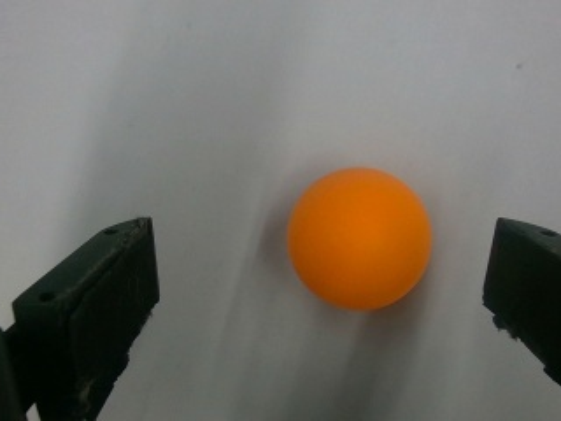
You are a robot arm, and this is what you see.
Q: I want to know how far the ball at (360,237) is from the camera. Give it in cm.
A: 9.6 centimeters
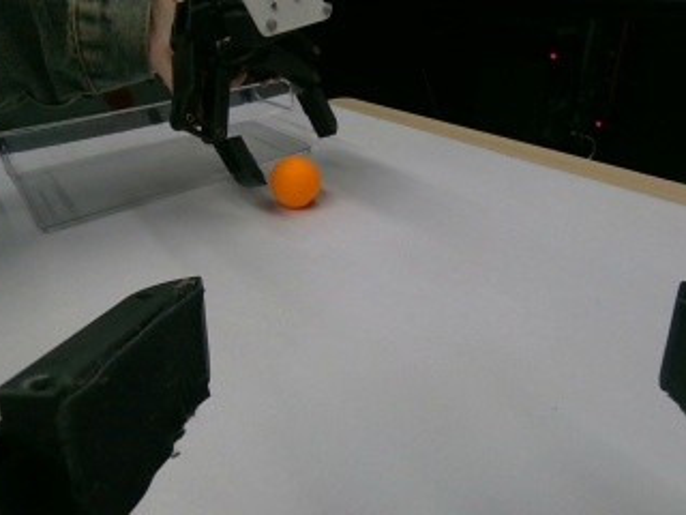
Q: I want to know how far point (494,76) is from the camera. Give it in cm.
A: 135.4 centimeters
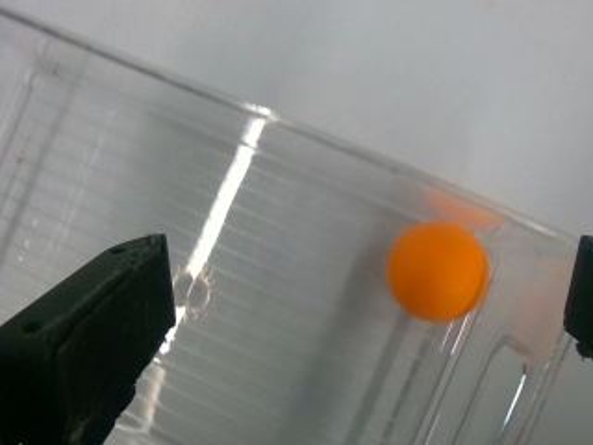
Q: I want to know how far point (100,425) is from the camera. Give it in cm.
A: 6.7 centimeters
